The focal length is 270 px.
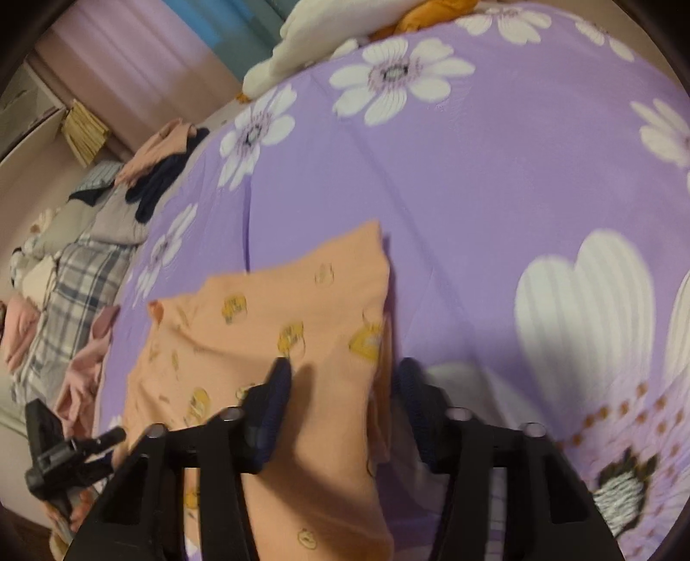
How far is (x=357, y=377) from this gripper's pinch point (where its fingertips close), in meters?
0.019

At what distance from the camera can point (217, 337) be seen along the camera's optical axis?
191 millimetres

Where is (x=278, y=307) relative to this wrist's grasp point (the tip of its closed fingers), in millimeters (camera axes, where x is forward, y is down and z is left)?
(45, -29, 45)

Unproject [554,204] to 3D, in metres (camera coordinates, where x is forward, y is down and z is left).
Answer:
(0.118, -0.056, -0.128)

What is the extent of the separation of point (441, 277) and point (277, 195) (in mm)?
229

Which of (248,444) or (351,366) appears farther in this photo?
(351,366)

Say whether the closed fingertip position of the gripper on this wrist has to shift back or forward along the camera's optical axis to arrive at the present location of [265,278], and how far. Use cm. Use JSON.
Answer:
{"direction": "forward", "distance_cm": 6.8}

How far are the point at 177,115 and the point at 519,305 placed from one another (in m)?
1.635

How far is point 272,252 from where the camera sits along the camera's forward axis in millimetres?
233

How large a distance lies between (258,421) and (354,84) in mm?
454

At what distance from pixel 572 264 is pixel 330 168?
24.0 cm

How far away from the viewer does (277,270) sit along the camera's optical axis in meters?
0.194

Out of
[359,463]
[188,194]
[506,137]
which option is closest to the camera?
[359,463]

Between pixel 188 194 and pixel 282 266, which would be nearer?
pixel 282 266

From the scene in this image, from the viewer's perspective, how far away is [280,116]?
15.74 inches

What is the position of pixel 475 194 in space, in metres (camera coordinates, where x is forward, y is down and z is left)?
(0.152, -0.067, -0.087)

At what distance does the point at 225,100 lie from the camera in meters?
0.978

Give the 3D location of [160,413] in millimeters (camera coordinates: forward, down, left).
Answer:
(187, 108, 171)

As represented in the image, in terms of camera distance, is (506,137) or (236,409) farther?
(506,137)

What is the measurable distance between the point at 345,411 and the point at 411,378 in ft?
0.100

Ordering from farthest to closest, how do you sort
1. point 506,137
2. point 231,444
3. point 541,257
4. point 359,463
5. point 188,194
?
point 188,194
point 506,137
point 541,257
point 359,463
point 231,444

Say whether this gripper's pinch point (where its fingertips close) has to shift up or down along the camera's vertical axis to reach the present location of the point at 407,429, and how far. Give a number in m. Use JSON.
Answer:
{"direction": "down", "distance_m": 0.022}

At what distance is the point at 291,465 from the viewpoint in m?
0.096

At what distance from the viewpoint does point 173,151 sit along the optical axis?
0.535 m

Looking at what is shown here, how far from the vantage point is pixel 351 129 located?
0.284 meters

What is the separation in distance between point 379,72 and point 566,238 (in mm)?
387

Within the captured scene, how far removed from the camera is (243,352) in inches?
6.65
